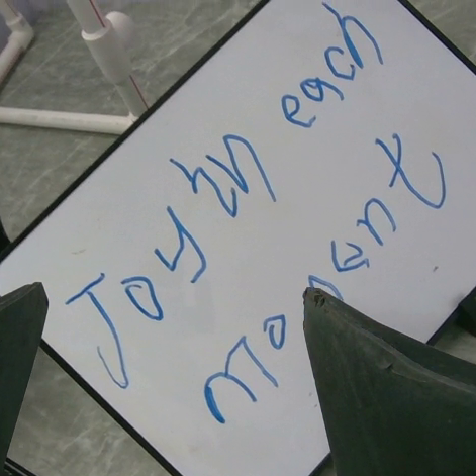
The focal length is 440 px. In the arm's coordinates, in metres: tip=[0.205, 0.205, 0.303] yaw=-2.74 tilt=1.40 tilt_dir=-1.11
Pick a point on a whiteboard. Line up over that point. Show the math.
Whiteboard: at (336, 167)
Spot straight below the gripper: (287, 405)
Error right in the picture ~ 0.068 m
Error up in the picture ~ 0.173 m
Picture right, in the arm's axes = (cos(yaw), sin(yaw)) = (cos(-2.74), sin(-2.74)) = (-0.920, -0.391)
Picture up, in the arm's axes = (-sin(yaw), cos(yaw)) = (0.391, -0.920)
Move = error right * picture right + error up * picture up = 0.068 * (-0.920, -0.391) + 0.173 * (0.391, -0.920) = (0.005, -0.186) m
New position = tip + move = (0.205, 0.205) + (0.005, -0.186) = (0.210, 0.019) m
Length of the move = sqrt(0.005**2 + (-0.186)**2) = 0.186 m
Lined up already (within 0.02 m)? 0.186 >= 0.02, so no
